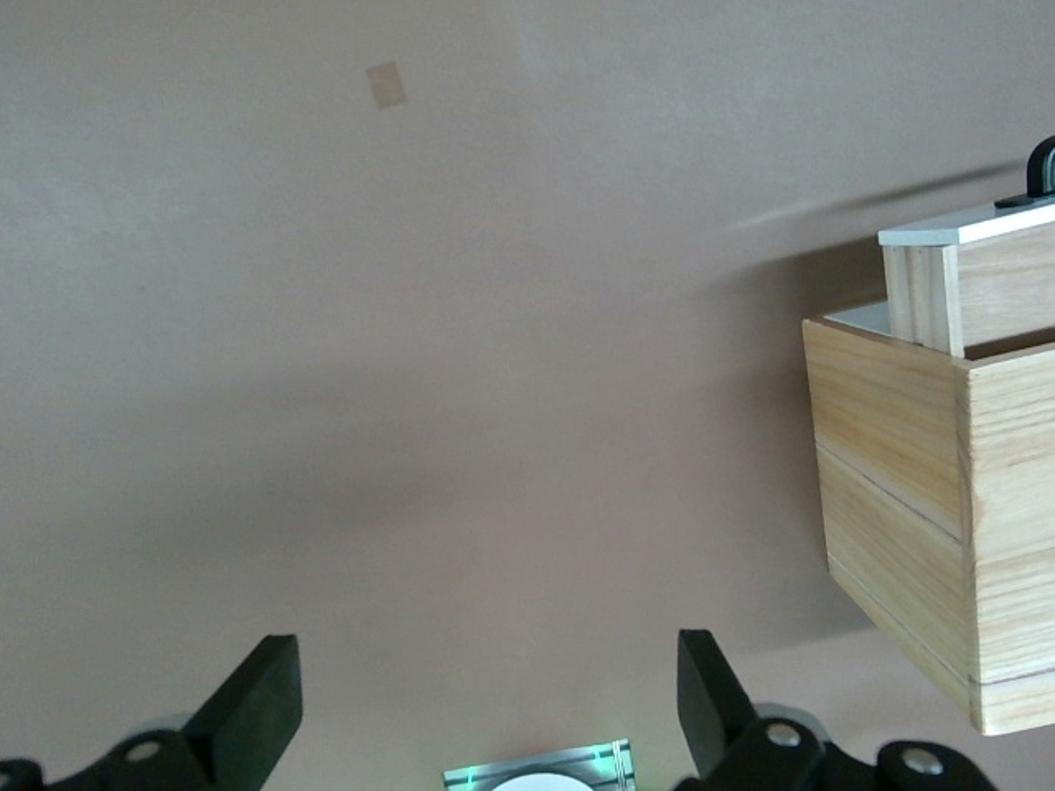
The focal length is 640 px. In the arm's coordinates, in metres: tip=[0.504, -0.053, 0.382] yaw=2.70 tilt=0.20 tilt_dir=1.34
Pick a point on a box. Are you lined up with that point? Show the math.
Box: at (935, 444)
Spot straight below the gripper: (498, 347)
Error right in the picture ≈ 0.268 m
Error up in the picture ≈ -0.035 m
Picture right, in the arm's axes = (cos(yaw), sin(yaw)) = (cos(2.70), sin(2.70)) = (-0.904, 0.427)
Picture up, in the arm's axes = (-sin(yaw), cos(yaw)) = (-0.427, -0.904)
Move = error right × picture right + error up × picture up = 0.268 × (-0.904, 0.427) + (-0.035) × (-0.427, -0.904) = (-0.227, 0.146) m
New position = tip + move = (0.504, -0.053) + (-0.227, 0.146) = (0.277, 0.093) m
Distance to move = √((-0.227)² + 0.146²) = 0.270 m
Lined up (within 0.02 m)? 0.270 ≥ 0.02, so no
